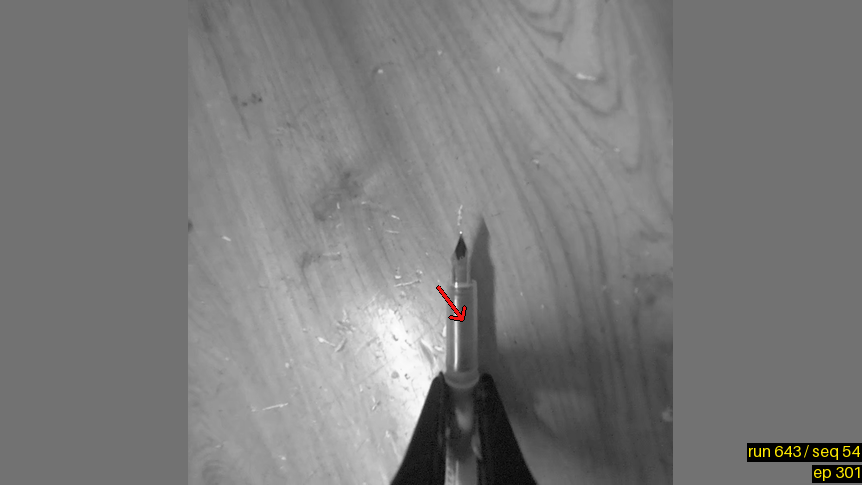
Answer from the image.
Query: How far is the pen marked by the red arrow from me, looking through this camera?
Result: ~9.0cm
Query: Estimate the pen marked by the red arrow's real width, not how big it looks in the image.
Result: ~1.0cm
